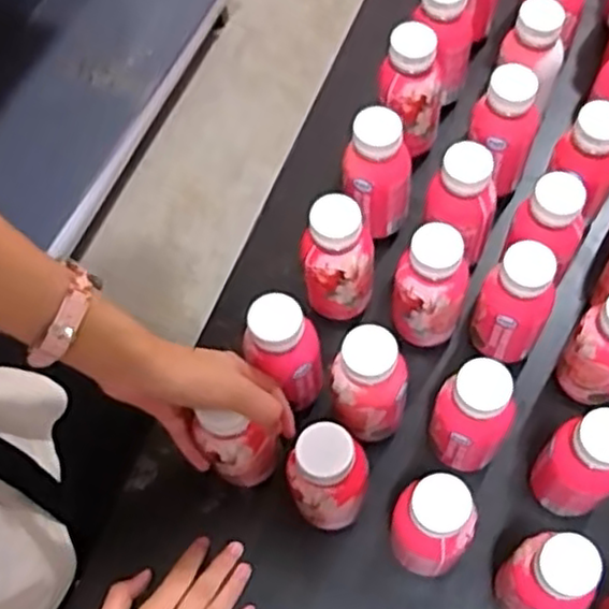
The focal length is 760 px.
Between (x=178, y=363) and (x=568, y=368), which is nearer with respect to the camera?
(x=178, y=363)

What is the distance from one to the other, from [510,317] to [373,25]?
1.493 feet

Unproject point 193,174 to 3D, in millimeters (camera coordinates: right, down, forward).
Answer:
(-238, -280, 1757)

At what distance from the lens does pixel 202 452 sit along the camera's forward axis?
22.28 inches

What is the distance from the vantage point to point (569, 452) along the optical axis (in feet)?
1.707

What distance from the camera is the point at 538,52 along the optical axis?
0.696m

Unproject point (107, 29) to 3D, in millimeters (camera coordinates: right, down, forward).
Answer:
(-422, -593, 1791)

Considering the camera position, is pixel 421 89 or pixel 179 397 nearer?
pixel 179 397

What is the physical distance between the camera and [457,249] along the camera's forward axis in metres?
0.575

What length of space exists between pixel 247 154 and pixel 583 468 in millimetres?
1370

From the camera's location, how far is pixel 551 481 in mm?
538

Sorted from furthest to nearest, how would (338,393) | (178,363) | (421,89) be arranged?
(421,89) > (338,393) > (178,363)

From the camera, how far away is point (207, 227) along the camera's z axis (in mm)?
1682

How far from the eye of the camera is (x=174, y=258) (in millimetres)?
1651

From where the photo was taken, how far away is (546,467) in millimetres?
548

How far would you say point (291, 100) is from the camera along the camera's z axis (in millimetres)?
1812

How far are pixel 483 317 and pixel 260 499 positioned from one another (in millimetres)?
236

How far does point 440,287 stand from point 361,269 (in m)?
0.071

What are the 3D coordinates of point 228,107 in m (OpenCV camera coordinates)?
(-0.168, -0.443, 1.832)

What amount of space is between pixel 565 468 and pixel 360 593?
190mm

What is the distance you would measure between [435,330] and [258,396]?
0.189 m

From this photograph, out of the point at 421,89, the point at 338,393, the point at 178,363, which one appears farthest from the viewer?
the point at 421,89

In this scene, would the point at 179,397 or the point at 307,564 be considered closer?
the point at 179,397
